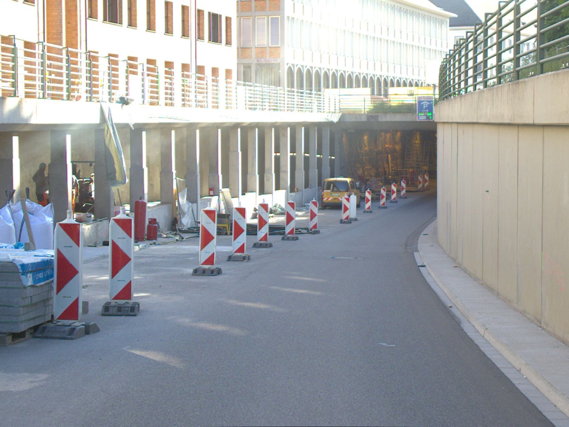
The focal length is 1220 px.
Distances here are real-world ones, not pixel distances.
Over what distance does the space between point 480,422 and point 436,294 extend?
34.8ft

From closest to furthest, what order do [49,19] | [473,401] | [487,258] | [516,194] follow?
[473,401] < [516,194] < [487,258] < [49,19]

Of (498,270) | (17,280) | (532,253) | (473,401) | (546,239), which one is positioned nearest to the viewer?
(473,401)

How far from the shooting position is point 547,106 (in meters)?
12.4

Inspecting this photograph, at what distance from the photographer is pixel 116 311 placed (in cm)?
1486

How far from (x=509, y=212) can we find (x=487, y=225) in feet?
9.61

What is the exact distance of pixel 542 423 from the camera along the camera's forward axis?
26.8ft

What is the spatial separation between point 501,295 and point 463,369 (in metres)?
6.74

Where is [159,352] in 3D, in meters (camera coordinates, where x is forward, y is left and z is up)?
(11.69, 1.19, -1.32)

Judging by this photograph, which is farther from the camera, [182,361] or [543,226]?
[543,226]

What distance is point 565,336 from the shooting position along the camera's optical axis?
468 inches

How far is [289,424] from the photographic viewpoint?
8172mm

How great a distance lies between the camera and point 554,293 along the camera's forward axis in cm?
1253

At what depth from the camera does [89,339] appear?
1263cm

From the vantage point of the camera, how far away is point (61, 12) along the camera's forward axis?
60.8m

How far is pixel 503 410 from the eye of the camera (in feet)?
28.4

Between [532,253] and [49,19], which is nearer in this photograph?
[532,253]

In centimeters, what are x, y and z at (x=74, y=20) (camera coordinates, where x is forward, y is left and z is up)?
(6108, 1052, 960)

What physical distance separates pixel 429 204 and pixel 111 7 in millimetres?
22030

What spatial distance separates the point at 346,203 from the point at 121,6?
16.9m

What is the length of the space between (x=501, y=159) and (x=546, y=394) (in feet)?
27.7

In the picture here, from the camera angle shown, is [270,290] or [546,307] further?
[270,290]

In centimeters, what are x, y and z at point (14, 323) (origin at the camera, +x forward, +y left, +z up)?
(1177, 259, -105)
